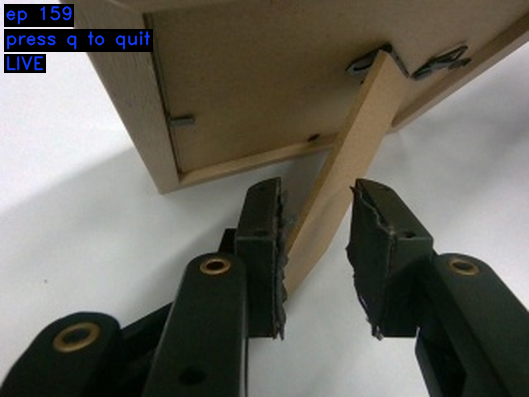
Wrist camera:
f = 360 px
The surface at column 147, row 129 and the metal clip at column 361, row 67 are 5.7 cm apart.
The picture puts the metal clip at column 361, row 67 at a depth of 9.4 cm.
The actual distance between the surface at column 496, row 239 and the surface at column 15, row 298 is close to 19.4 cm.
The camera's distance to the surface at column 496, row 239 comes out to 15.4 cm.
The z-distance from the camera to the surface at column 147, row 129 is 9.0 cm.
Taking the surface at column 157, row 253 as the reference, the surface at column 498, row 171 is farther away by 3.1 cm.
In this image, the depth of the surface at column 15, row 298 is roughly 13.1 cm.
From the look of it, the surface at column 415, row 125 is 18.4 cm from the camera.
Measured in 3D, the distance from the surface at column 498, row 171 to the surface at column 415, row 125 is 4.7 cm.
